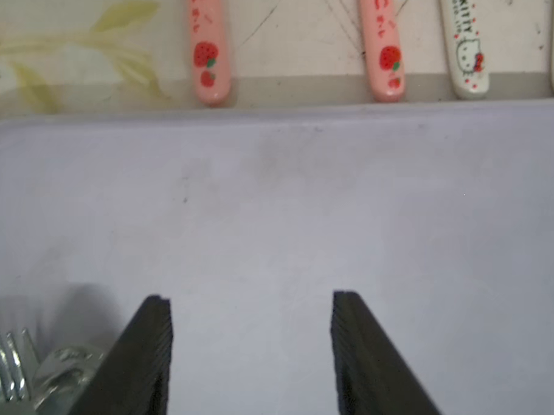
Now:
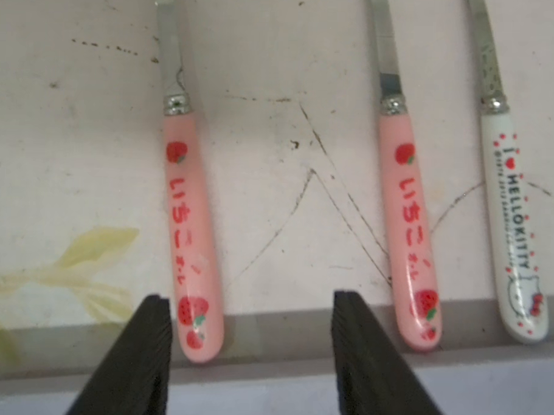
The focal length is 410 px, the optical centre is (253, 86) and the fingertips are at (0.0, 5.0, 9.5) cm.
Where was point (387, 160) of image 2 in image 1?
out of view
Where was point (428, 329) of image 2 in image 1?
[393, 79]
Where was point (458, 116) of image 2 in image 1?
out of view
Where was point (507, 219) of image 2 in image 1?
out of view
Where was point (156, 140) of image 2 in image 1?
out of view
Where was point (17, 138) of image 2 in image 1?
out of view
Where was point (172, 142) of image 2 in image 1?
out of view
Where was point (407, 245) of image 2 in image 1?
[375, 9]
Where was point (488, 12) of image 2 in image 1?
out of view
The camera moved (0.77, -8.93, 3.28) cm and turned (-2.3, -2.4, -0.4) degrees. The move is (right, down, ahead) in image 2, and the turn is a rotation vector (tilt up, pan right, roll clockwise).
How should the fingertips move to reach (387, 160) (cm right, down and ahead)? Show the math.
In image 1: out of view, so can't triangulate
Depth by eye ≈ 14.2 cm
Right of the camera ≈ 4.6 cm
Down from the camera ≈ 2.4 cm
From the fingertips = (right, down, depth) − fingertips = (4.6, 2.4, 14.2) − (0.0, 5.0, 9.5) = (4.6, -2.6, 4.7) cm
If I closed now, would that point be between the fingertips? no
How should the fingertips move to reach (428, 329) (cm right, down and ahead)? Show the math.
In image 1: (393, 79)
Lens distortion: small
Corrected for the turn = (393, 79) rotated by (2.3, 2.4, 0.4) degrees = (413, 63)
Disparity in y = 63 − 329 = -266 px
Pixels from centre = 63 − 86 = -23 px
Depth = (focal length × move down − pixels from centre × move ahead) / disparity = (410 × (-8.93) − (-23) × 3.28) / (-266) = (-3661.3 − (-75.44)) / (-266) = -3585.86 / (-266) = 13.5 cm
Right of the camera ≈ 5.8 cm
Down from the camera ≈ 7.5 cm
From the fingertips = (right, down, depth) − fingertips = (5.8, 7.5, 13.5) − (0.0, 5.0, 9.5) = (5.8, 2.5, 4.0) cm
If I closed now, would that point be between the fingertips? no
